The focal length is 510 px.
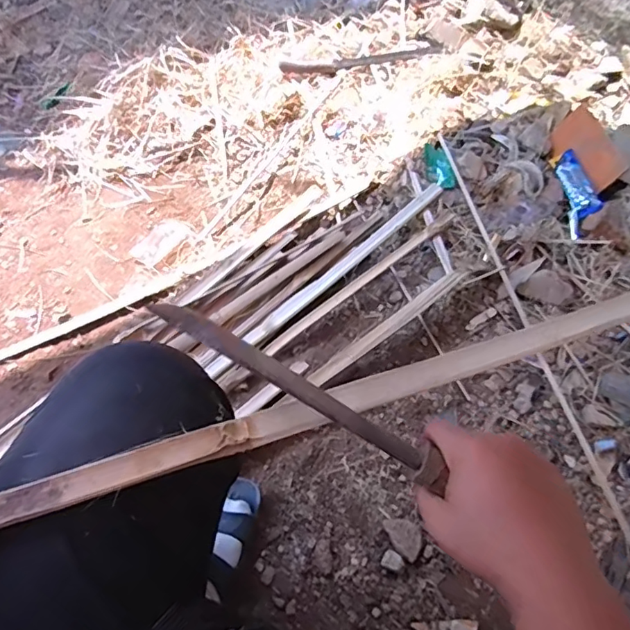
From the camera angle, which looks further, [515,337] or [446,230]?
[446,230]

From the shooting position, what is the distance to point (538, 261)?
0.958 meters

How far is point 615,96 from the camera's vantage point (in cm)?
122.2

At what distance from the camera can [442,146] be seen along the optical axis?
1092mm

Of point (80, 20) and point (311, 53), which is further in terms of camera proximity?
point (80, 20)

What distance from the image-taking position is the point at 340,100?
3.914ft

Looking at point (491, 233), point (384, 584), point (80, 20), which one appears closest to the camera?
point (384, 584)

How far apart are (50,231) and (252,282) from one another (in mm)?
474

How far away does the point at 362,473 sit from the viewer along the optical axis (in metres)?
0.807

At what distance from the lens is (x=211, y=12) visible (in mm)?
1423

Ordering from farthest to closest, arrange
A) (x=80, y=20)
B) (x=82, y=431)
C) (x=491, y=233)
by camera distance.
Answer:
(x=80, y=20)
(x=491, y=233)
(x=82, y=431)

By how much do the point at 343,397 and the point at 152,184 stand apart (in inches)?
36.61

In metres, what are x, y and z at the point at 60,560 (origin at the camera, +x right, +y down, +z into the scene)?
(-0.180, 0.174, 0.363)

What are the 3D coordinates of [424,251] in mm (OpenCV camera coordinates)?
(219, -127, 1023)

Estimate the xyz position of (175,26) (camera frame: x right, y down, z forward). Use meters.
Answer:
(-0.379, -0.785, 1.396)

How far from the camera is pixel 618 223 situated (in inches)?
37.30

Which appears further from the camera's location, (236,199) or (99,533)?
(236,199)

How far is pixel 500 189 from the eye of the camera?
103.5 centimetres

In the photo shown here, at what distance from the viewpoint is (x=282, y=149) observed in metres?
1.172

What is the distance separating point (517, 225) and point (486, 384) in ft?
1.075

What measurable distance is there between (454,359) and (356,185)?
78.4 centimetres

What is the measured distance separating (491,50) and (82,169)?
103.3 centimetres

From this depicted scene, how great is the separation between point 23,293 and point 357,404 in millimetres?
868
